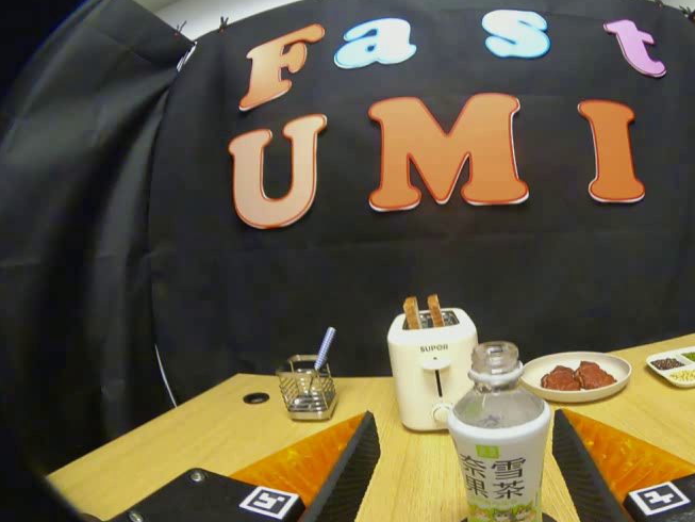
In this image, the point at column 333, row 34 is behind the point at column 612, row 388 by roughly 19.4in.
From the viewpoint of this photo, the point at column 181, row 162 is 36.5in away.
The 3D distance between the point at column 333, row 34 and the point at column 181, row 162 comes to 23.9in.
Between the point at column 181, row 362 and the point at column 644, row 111, the one more in the foreground is the point at column 644, row 111.
The point at column 452, row 268 is at a depth of 27.0in.
The point at column 314, row 333 sits 31.1in from the camera.
